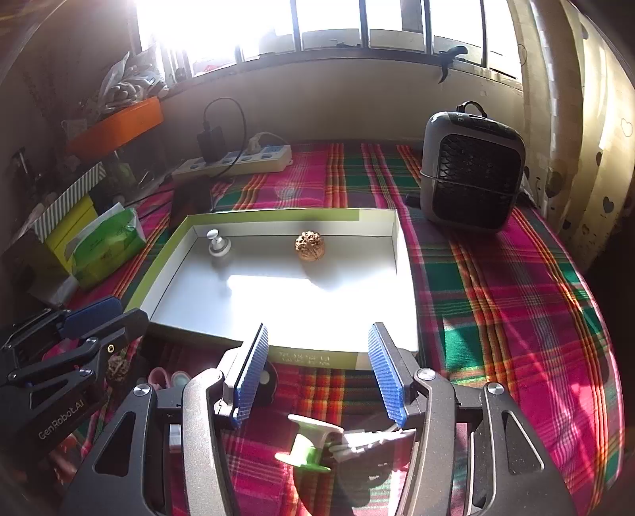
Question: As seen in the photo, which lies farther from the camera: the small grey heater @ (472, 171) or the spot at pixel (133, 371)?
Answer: That's the small grey heater @ (472, 171).

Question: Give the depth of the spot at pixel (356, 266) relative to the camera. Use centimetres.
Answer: Depth: 22.3cm.

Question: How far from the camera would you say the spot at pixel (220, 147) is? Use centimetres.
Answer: 41.1cm from the camera.

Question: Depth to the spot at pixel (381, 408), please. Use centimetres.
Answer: Close to 13.7cm.

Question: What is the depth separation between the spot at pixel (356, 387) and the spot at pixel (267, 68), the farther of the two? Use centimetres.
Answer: The gap is 23.3cm.

